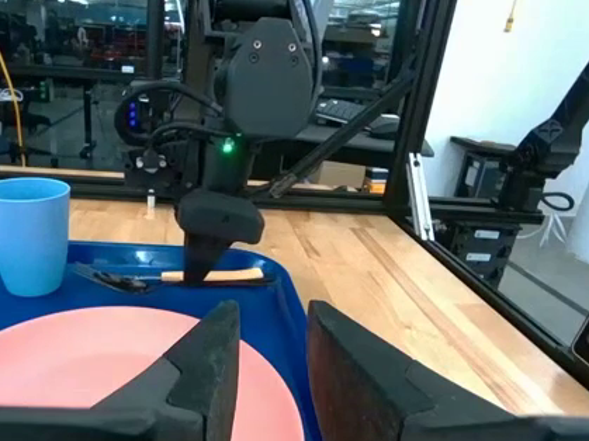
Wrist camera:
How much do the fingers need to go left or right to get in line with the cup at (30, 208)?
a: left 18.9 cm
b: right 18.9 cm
a: left 18.9 cm
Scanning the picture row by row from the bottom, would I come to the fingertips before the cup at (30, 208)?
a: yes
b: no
a: yes
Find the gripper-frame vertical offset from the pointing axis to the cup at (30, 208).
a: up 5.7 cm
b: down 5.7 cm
b: down 5.7 cm
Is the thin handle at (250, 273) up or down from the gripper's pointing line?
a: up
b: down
b: down
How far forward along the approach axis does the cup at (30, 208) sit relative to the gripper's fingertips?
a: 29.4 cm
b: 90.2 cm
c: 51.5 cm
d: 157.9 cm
a: 29.4 cm
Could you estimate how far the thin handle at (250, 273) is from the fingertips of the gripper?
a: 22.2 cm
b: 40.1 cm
b: 40.1 cm
